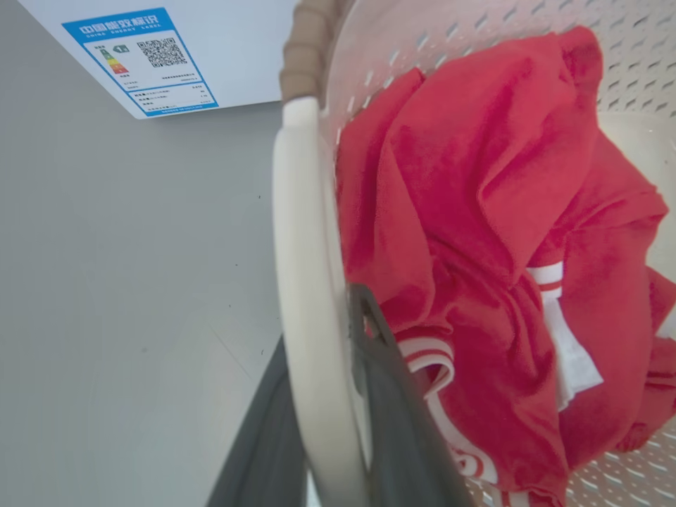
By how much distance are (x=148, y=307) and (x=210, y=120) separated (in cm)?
13.5

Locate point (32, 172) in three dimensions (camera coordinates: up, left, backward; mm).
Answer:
(56, 210, -235)

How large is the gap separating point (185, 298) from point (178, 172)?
0.284 feet

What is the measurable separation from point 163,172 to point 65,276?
9.6 centimetres

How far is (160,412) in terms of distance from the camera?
23.0 centimetres

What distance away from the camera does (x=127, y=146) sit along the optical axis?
23.9 cm

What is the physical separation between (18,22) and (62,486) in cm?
32.8

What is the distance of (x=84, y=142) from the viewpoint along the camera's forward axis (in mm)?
238

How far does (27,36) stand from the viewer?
24.1 cm

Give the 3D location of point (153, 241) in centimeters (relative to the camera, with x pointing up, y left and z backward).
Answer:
(0.8, 12.6, -23.7)

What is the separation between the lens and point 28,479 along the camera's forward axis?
219mm

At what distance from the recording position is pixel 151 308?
0.769ft

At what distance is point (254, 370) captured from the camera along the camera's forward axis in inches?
9.29

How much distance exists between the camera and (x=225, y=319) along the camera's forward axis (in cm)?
23.6

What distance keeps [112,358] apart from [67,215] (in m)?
0.102

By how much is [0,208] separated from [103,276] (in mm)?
87

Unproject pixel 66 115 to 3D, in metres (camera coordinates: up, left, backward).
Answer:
(0.095, 0.188, -0.239)

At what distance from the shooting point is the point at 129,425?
0.227 m
